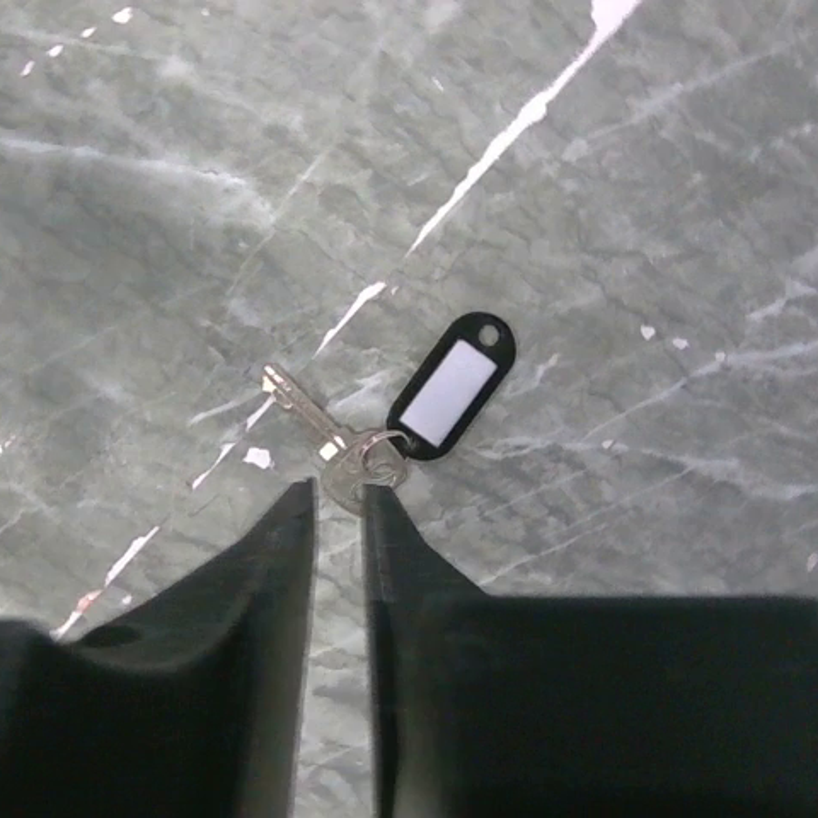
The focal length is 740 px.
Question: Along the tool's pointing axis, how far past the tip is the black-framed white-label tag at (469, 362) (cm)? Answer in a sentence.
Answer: The remaining forward travel before the fingers are even with the black-framed white-label tag at (469, 362) is 6.7 centimeters.

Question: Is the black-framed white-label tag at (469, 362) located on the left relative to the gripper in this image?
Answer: no

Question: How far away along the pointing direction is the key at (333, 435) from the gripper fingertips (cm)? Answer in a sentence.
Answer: The axial distance from the jaws to the key at (333, 435) is 5.4 centimeters.

